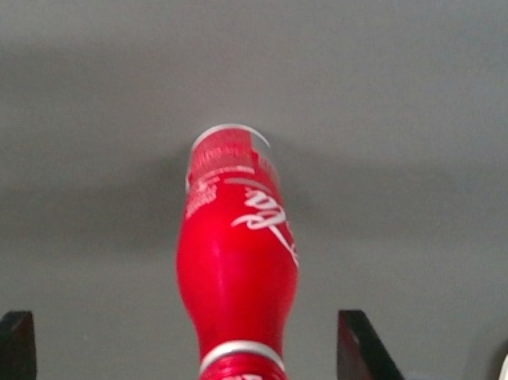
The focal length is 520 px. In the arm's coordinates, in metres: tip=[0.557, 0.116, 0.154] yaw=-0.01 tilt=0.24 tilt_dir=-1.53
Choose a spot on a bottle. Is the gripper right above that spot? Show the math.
Bottle: pixel (238, 263)
Going straight down, the gripper lands at: (185, 252)
Gap right in the image ≈ 0.018 m
Gap up in the image ≈ 0.004 m
Image right, in the arm's axes = (cos(yaw), sin(yaw)) = (cos(-0.01), sin(-0.01)) = (1.000, -0.010)
Image up, in the arm's axes = (-sin(yaw), cos(yaw)) = (0.010, 1.000)
Move = gap right × image right + gap up × image up = 0.018 × (1.000, -0.010) + 0.004 × (0.010, 1.000) = (0.018, 0.004) m
Goal = tip + move = (0.557, 0.116) + (0.018, 0.004) = (0.575, 0.120) m
Distance to move = √(0.018² + 0.004²) = 0.018 m
Lined up (within 0.02 m)? 0.018 < 0.02, so yes
